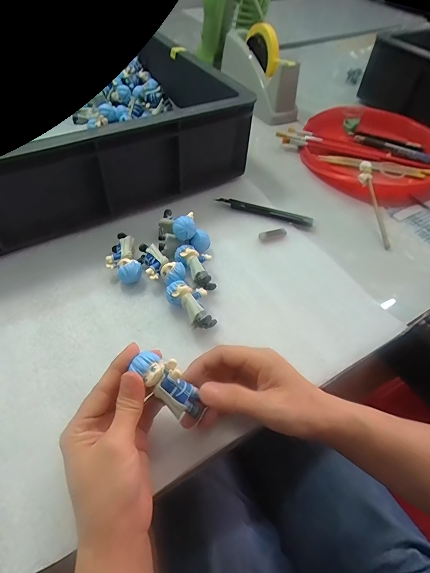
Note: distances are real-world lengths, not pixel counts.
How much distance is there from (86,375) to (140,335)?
0.063 m

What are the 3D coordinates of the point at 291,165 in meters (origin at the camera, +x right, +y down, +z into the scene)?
(0.132, -0.209, 0.578)

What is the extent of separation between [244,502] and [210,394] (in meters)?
0.257

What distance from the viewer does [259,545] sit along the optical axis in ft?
1.286

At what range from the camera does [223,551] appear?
0.367 m

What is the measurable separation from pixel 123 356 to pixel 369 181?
0.434 m

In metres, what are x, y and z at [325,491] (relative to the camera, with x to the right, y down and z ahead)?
(0.135, 0.251, 0.410)

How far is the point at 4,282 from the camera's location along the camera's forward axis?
1.228 feet

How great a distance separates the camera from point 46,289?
37.6cm

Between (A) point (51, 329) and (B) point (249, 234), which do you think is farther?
(B) point (249, 234)

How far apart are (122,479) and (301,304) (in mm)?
258

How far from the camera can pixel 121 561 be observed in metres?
0.202

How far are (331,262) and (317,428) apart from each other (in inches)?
9.39

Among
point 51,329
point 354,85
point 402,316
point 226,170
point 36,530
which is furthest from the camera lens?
point 354,85

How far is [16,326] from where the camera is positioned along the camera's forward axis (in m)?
0.343

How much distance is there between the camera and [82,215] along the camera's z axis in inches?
16.93

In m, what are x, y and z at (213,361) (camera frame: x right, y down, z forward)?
(-0.001, 0.061, 0.272)

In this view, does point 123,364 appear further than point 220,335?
No

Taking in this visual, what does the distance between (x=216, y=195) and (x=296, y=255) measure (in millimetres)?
151

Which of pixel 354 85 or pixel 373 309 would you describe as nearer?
pixel 373 309

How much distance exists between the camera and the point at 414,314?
38.6 cm

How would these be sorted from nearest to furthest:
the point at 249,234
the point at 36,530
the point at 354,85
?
the point at 36,530
the point at 249,234
the point at 354,85

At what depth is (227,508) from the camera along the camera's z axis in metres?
0.400
